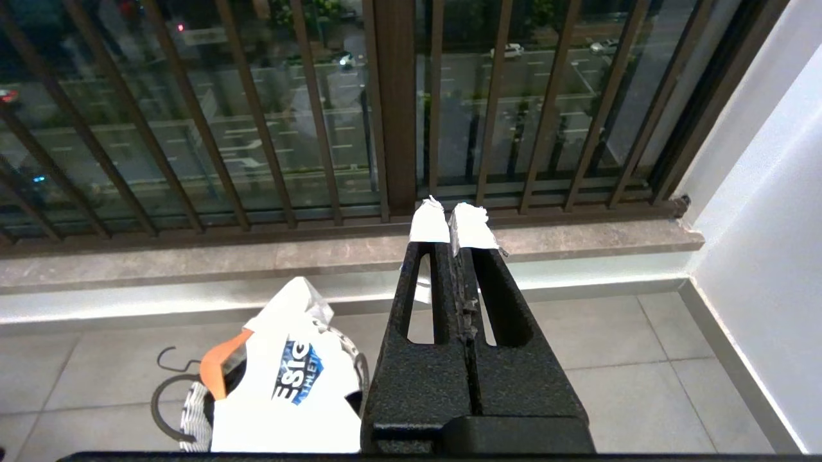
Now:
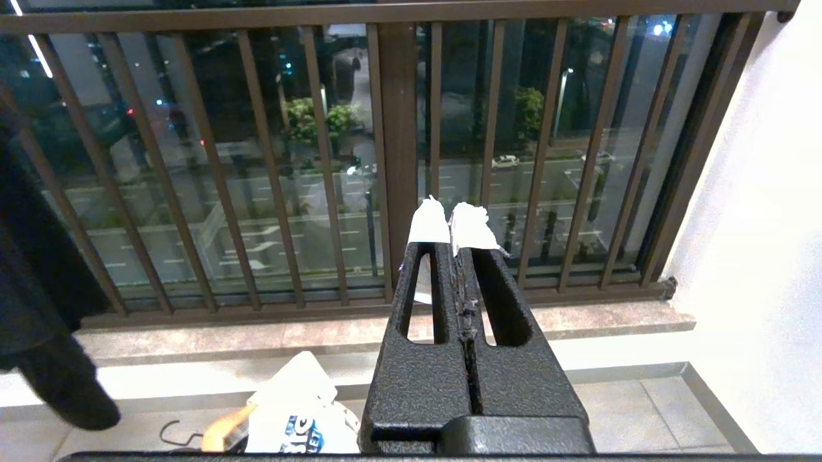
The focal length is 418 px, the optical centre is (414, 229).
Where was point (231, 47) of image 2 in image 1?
out of view
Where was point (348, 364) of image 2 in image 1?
[343, 282]
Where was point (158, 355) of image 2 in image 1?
[149, 277]
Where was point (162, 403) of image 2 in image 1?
[160, 319]
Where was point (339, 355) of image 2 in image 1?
[334, 275]
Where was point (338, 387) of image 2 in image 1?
[333, 306]
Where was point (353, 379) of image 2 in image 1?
[349, 297]
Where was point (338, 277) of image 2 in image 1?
[329, 194]
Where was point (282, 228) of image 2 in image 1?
[264, 145]
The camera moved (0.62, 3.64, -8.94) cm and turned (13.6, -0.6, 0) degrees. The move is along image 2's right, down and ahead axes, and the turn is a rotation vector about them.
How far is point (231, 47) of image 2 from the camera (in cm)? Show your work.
In image 1: out of view, so can't triangulate
Estimated depth ≈ 83.5 cm
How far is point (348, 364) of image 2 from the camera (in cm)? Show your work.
In image 1: (343, 282)
Lens distortion: small
Without the rotation = (343, 282) rotated by (-13.6, 0.6, 0) degrees = (343, 388)
Parallax in y = 388 - 364 = 24 px
Pixels from centre = 388 - 229 = 159 px
Depth = (focal length × move down - pixels from centre × move ahead) / parallax = (418 × 3.64 - 159 × (-8.94)) / 24 = (1521.52 - (-1421.46)) / 24 = 2942.98 / 24 = 122.6 cm
